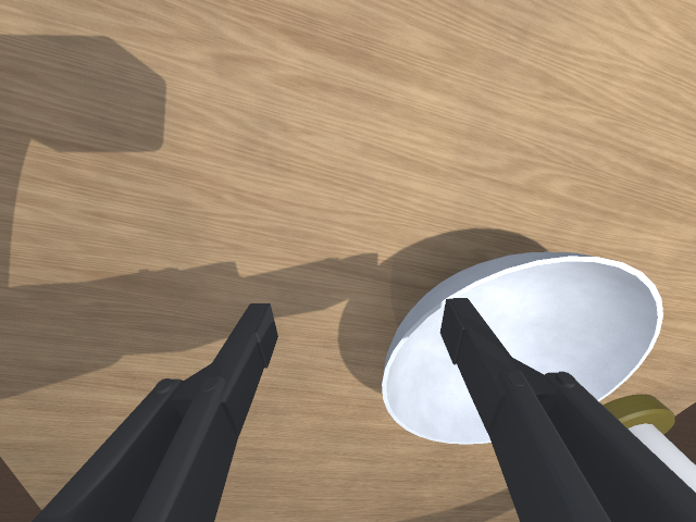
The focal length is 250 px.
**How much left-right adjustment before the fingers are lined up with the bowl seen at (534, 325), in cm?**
right by 15.3

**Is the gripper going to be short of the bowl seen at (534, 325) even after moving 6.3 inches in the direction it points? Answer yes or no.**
No

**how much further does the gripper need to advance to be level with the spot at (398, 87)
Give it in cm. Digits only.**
6.3

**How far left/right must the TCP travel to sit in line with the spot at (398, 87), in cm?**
right by 2.1

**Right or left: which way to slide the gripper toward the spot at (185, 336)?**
left

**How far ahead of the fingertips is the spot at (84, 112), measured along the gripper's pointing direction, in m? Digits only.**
0.051

